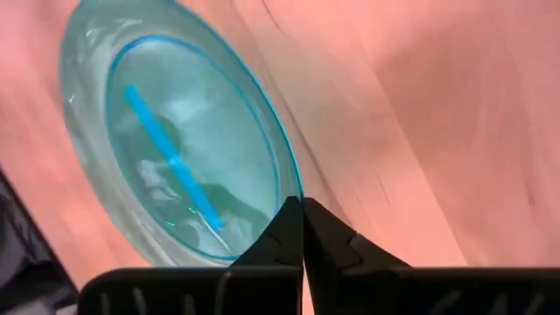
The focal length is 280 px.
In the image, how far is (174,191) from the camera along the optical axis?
179 millimetres

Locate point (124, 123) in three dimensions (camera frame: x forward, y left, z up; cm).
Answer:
(17.3, 9.5, 2.2)

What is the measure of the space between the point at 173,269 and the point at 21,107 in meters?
0.316

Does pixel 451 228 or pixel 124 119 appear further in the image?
pixel 124 119

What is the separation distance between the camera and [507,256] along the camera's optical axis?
129mm

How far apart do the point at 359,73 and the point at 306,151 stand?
0.048 m

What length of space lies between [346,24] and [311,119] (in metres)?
0.047

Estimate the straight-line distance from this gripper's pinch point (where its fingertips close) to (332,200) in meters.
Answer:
0.051

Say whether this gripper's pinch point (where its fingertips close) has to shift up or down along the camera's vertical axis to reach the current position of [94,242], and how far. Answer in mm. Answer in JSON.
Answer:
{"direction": "down", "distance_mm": 62}

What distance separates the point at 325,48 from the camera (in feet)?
0.442

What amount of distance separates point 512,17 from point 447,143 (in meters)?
0.052

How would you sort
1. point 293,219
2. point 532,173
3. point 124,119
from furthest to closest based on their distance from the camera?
point 124,119 → point 532,173 → point 293,219

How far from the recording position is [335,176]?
151mm

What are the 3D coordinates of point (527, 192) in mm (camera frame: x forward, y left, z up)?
(119, -106, -14)

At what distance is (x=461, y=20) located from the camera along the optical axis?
112 millimetres

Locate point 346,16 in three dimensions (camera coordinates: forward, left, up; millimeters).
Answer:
(127, -30, 65)

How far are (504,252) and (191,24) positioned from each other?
193mm

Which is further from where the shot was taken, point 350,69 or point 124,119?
point 124,119

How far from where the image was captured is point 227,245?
174mm

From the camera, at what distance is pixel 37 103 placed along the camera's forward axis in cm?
24.3

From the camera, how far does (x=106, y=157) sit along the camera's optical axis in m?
0.213

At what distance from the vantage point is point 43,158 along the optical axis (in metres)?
0.264

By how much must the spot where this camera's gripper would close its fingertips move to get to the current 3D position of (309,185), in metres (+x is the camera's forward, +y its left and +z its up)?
(0.050, -0.007, 0.004)

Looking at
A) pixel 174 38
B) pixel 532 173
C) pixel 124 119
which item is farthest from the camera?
pixel 124 119

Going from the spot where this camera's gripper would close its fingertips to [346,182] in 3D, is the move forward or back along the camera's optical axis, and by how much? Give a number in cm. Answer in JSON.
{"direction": "forward", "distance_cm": 4.1}

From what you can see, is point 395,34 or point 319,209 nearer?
point 319,209

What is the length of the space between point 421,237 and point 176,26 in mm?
170
